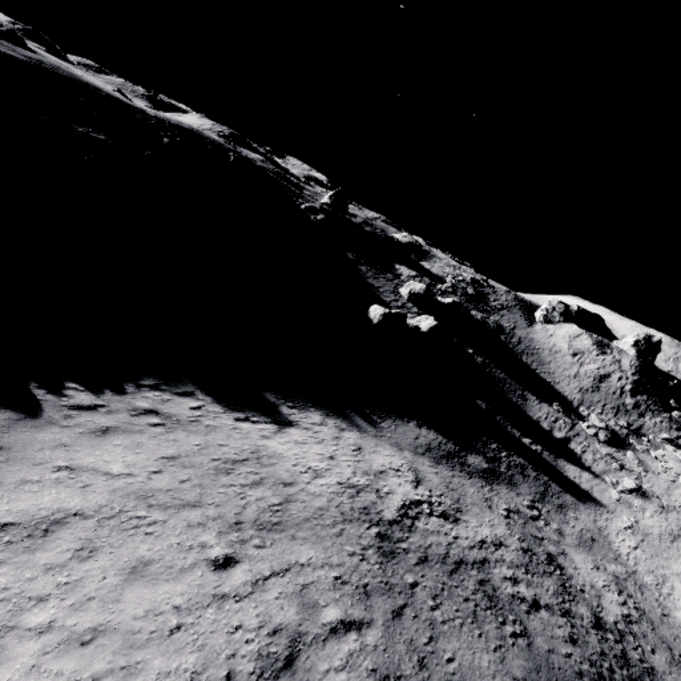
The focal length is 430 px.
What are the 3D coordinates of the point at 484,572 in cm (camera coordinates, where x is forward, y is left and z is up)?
(1596, -546, -885)

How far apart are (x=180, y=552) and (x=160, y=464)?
326cm

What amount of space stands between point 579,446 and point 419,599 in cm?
2670

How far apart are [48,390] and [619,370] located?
46.9 m

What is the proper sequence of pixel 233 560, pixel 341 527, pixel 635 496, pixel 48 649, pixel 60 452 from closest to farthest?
pixel 48 649 < pixel 233 560 < pixel 60 452 < pixel 341 527 < pixel 635 496

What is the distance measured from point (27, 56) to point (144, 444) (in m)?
38.8

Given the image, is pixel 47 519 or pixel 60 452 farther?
pixel 60 452

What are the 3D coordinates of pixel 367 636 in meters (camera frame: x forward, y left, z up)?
(10.55, -0.68, -7.53)

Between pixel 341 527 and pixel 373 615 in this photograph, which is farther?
pixel 341 527

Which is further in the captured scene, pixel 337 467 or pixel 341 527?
pixel 337 467

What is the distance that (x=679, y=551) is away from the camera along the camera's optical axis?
2705 cm

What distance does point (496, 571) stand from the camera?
16.5 meters

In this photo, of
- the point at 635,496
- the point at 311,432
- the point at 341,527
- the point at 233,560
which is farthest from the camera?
the point at 635,496

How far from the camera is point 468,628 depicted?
1266 cm

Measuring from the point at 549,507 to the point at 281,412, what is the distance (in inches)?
720

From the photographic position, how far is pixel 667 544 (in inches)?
1076

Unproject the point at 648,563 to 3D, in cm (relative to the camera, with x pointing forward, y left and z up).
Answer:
(2545, -1843, -1344)

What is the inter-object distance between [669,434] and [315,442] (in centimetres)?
3544

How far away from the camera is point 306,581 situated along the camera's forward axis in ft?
36.8

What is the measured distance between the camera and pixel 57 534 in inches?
367

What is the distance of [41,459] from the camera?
1097 centimetres

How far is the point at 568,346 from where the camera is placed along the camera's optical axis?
43959mm

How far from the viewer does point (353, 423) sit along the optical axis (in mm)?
22557
